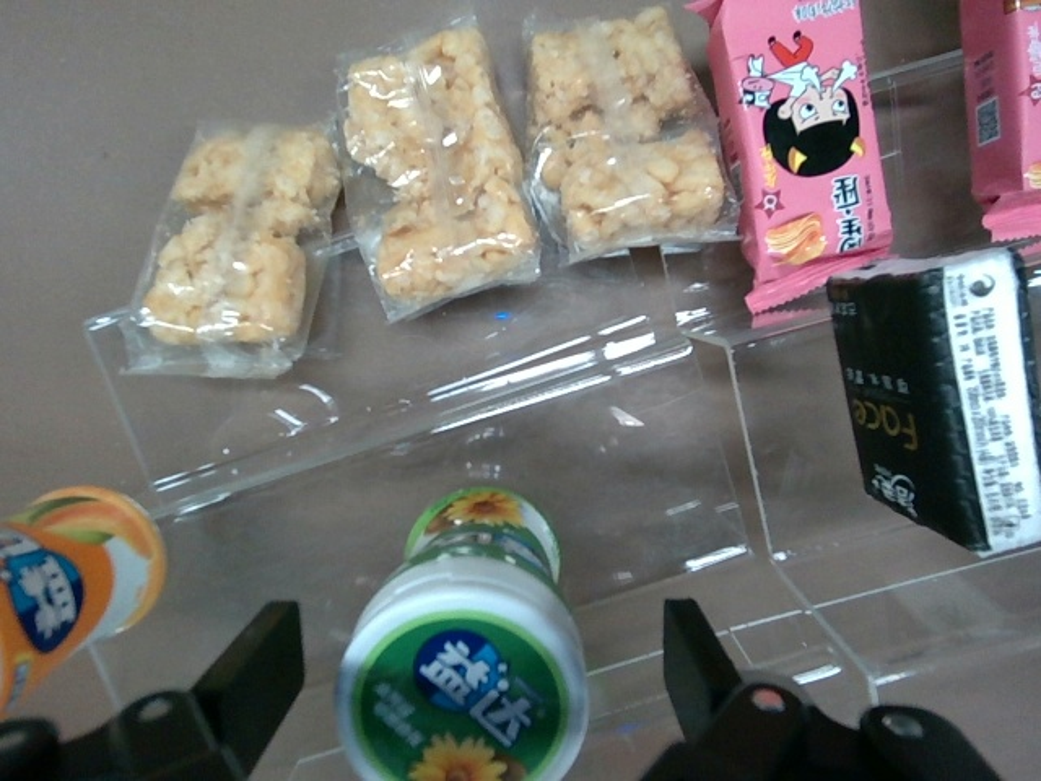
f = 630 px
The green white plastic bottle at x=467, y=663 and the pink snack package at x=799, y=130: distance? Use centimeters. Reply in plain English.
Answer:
About 20.2 cm apart.
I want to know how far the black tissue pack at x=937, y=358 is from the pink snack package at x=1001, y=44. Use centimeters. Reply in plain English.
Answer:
About 15.3 cm apart.
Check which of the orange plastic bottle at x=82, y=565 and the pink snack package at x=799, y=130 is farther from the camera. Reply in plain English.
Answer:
That would be the pink snack package.
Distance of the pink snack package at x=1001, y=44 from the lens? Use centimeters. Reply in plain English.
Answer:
It's about 22.4 cm away.
